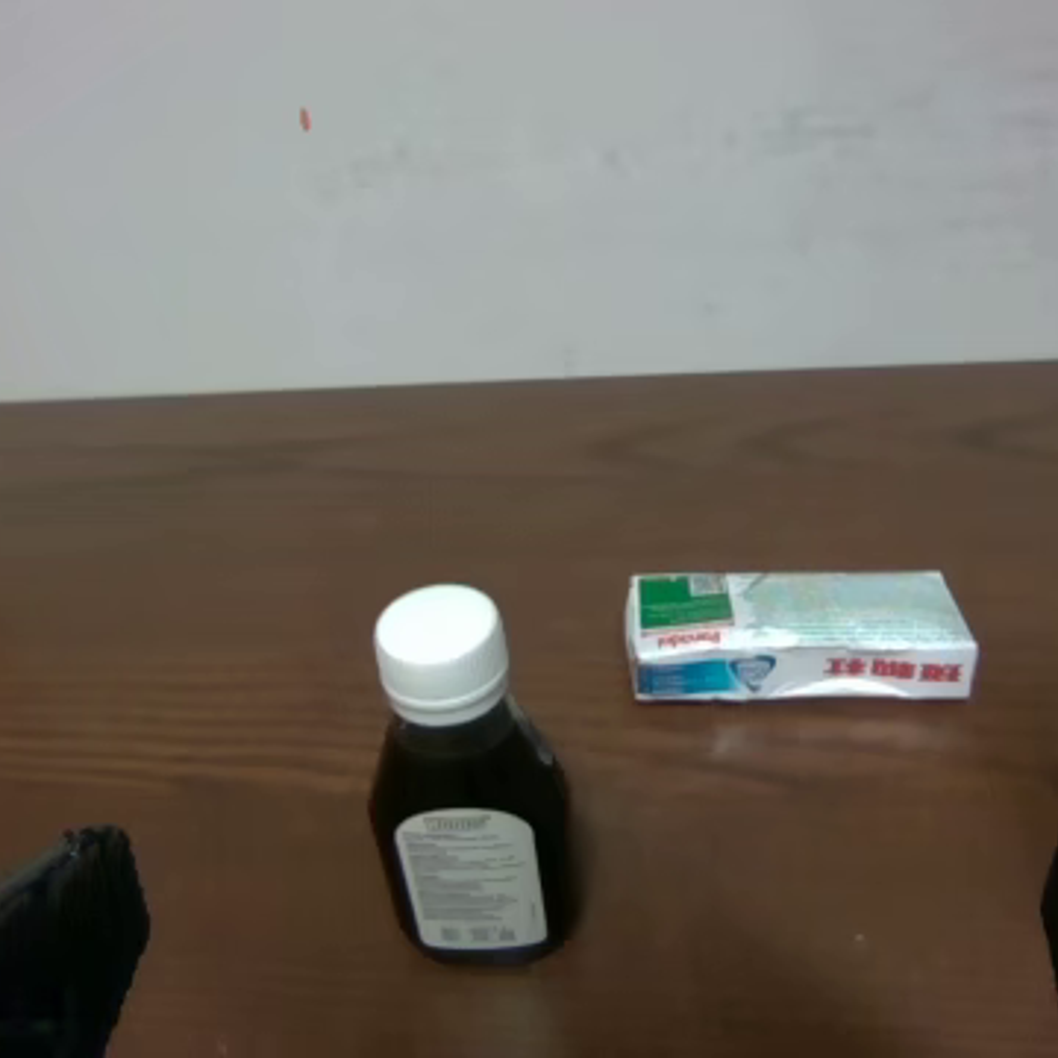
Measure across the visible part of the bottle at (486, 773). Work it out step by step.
Real span ~ 4.7 cm
Opposite edges: (374, 783), (558, 767)
Apparent span = sqrt((558 - 374)**2 + (783 - 767)**2) = 185 px
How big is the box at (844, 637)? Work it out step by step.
Real span ~ 11.9 cm
Opposite edges: (627, 637), (971, 637)
Apparent span = 971 - 627 = 344 px
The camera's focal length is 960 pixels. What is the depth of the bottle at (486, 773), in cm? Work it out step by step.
Depth = focal length * real span / apparent span = 960 * 4.7 / 185 = 24.4 cm
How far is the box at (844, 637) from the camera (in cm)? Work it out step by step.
Depth = focal length * real span / apparent span = 960 * 11.9 / 344 = 33.2 cm
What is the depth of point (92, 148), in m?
0.550
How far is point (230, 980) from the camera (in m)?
0.271
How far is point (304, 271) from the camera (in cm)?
58.2
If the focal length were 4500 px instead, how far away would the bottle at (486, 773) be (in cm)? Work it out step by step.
Depth = focal length * real span / apparent span = 4500 * 4.7 / 185 = 114.3 cm
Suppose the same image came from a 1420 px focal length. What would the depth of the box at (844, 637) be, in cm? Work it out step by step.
Depth = focal length * real span / apparent span = 1420 * 11.9 / 344 = 49.1 cm
